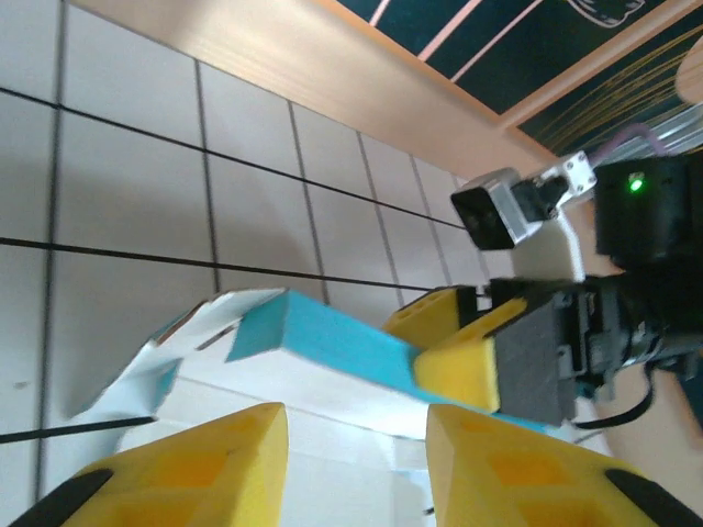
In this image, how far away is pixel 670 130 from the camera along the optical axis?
63.5 cm

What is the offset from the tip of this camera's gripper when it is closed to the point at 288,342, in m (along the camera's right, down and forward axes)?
(-0.025, -0.005, 0.074)

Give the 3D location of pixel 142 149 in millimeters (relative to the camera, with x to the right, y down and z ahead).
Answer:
(-147, -82, 306)

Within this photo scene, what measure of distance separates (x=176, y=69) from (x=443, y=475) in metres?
0.38

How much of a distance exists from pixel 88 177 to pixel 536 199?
26.8 centimetres

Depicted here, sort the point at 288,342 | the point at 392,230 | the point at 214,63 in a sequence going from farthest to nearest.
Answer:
the point at 392,230
the point at 214,63
the point at 288,342

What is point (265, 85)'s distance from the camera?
42.2 cm

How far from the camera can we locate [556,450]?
0.226 feet

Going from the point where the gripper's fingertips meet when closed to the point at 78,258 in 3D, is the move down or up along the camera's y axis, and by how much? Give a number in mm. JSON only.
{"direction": "up", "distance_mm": 38}

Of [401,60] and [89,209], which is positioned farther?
[401,60]

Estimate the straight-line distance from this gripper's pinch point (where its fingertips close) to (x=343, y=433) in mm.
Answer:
249

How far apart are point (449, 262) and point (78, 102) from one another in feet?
1.34

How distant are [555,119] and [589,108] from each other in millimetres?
44

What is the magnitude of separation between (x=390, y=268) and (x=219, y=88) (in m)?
0.23

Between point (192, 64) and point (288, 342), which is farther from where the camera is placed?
point (192, 64)

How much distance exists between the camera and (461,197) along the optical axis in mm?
255

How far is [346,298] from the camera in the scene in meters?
0.39

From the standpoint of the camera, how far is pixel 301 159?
42.3 cm

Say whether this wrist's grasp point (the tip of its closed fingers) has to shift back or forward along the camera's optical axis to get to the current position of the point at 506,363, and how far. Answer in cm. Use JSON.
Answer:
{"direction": "forward", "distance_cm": 9.6}

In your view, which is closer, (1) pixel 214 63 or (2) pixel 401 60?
(1) pixel 214 63

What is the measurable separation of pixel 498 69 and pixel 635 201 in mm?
287

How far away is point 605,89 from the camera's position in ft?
1.76

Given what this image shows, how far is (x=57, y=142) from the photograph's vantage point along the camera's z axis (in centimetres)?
26.8

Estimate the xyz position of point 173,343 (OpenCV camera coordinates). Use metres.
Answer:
(-0.079, 0.035, 0.195)

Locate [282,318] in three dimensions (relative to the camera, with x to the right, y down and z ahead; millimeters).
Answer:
(-26, 21, 172)

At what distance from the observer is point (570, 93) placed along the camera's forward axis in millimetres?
531

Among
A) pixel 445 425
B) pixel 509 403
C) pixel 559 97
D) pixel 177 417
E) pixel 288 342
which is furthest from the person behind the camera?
pixel 559 97
